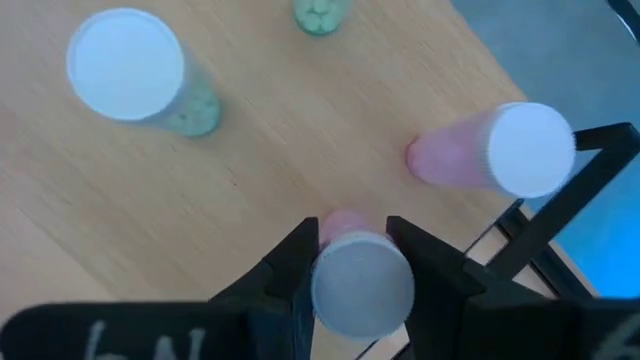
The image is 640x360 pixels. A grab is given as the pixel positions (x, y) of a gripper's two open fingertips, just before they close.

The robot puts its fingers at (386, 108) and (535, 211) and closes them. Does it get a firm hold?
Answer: Yes

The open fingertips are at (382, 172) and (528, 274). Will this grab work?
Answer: No

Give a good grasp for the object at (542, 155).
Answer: [[463, 86], [470, 221]]

